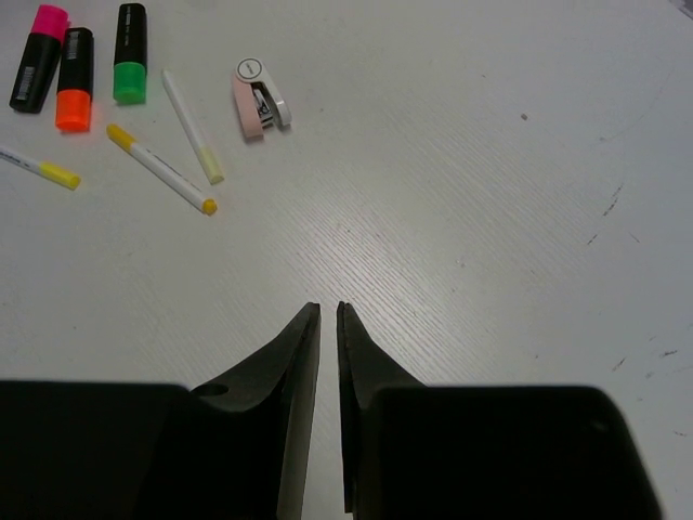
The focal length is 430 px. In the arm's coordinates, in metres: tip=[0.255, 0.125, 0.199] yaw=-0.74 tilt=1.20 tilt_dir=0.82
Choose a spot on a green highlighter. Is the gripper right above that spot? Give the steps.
Green highlighter: at (131, 37)
Spot straight below the gripper: (330, 361)
Offset right in the picture: about -0.187 m
Offset up in the picture: about 0.287 m
Picture right, in the arm's axes = (cos(yaw), sin(yaw)) = (cos(-0.74), sin(-0.74)) = (0.738, -0.674)
Picture up, in the arm's axes = (-sin(yaw), cos(yaw)) = (0.674, 0.738)
Move = offset right * picture right + offset up * picture up = -0.187 * (0.738, -0.674) + 0.287 * (0.674, 0.738) = (0.055, 0.338) m
Goal = tip + move = (0.255, 0.125) + (0.055, 0.338) = (0.310, 0.463) m
Length of the move = sqrt(0.055^2 + 0.338^2) = 0.342 m
Lined up (within 0.02 m)? 0.342 >= 0.02, so no
